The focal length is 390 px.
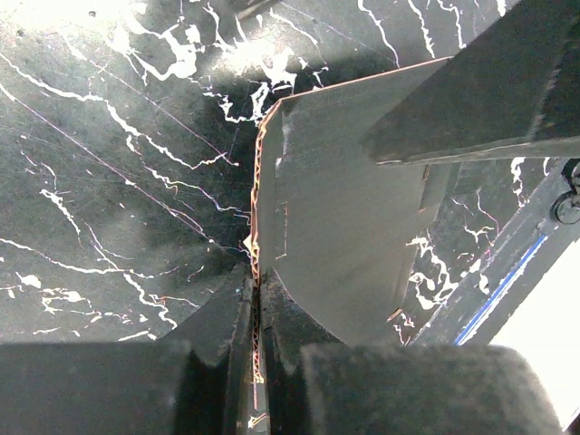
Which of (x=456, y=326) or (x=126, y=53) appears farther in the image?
(x=456, y=326)

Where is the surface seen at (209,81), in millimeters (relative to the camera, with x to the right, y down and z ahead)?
(-41, -69, 197)

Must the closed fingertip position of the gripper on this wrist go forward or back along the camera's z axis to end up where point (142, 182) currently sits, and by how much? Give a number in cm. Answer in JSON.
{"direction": "forward", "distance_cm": 4.9}

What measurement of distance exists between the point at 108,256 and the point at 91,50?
101 millimetres

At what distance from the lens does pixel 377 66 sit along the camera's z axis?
0.245 metres

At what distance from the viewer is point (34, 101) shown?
16.2 centimetres

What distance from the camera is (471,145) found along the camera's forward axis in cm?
11.0

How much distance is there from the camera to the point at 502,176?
0.351 metres

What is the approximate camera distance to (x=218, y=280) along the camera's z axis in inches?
9.57

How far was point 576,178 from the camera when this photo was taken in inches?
16.00

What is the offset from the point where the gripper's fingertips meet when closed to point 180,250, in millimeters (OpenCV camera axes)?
(-50, 0, 74)

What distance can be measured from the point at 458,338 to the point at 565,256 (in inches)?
6.74

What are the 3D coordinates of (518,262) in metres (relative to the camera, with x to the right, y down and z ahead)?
(0.237, 0.047, 0.421)

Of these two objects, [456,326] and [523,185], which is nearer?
[523,185]

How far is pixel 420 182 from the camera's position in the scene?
10.04 inches

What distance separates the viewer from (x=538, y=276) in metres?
0.453

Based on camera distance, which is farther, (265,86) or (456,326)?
(456,326)

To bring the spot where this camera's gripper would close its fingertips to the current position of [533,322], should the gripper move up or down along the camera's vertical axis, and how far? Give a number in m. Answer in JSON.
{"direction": "down", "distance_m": 0.107}

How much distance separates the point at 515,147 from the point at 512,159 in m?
0.281

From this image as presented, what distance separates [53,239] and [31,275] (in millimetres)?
21

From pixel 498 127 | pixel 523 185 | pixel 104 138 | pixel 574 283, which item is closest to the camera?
pixel 498 127

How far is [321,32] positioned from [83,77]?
0.415 ft

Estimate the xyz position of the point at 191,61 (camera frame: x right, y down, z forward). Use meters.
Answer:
(-0.048, -0.077, 0.189)

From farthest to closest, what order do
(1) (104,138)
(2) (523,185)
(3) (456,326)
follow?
1. (3) (456,326)
2. (2) (523,185)
3. (1) (104,138)

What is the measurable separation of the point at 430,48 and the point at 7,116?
245mm

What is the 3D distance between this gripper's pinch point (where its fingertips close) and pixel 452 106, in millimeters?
85

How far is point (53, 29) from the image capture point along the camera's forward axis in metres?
0.157
